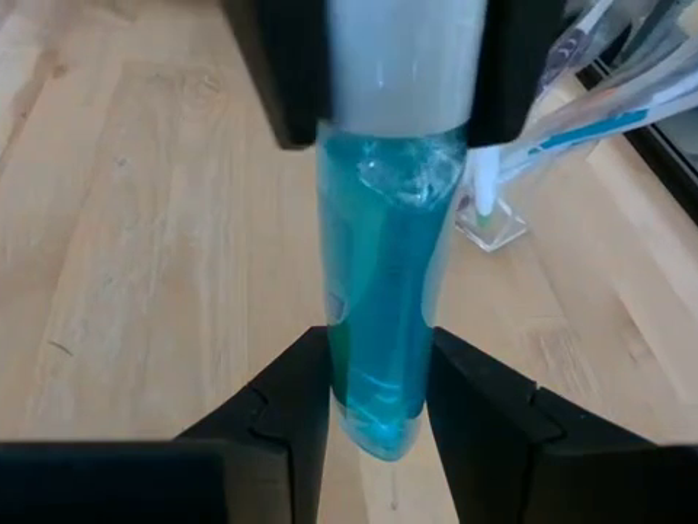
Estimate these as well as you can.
Input: What depth does the camera see the spot at (x=598, y=235) at?
1) 62.2 cm 2) 34.6 cm
Output: 2
Input: Which one is more in the foreground, the spot at (x=278, y=319) or the spot at (x=551, y=270)?
1) the spot at (x=551, y=270) 2) the spot at (x=278, y=319)
Output: 2
Input: is the spot at (x=458, y=280) closer than 10 cm to the camera
1) No 2) Yes
Output: 1
Input: Of the two, the spot at (x=189, y=150) and the spot at (x=294, y=431), which is closest to the camera?
1) the spot at (x=189, y=150) 2) the spot at (x=294, y=431)
Output: 2
Input: Give an estimate of the distance between the spot at (x=551, y=270) and the spot at (x=598, y=235).
1) 6.4 cm 2) 13.9 cm 3) 30.1 cm
Output: 1
Input: Please give distance of the spot at (x=458, y=280) from the spot at (x=294, y=431).
1) 43.6 cm 2) 23.8 cm
Output: 2
Input: Tell me if the spot at (x=316, y=457) is beyond 20 cm from the camera.
1) No 2) Yes
Output: 1
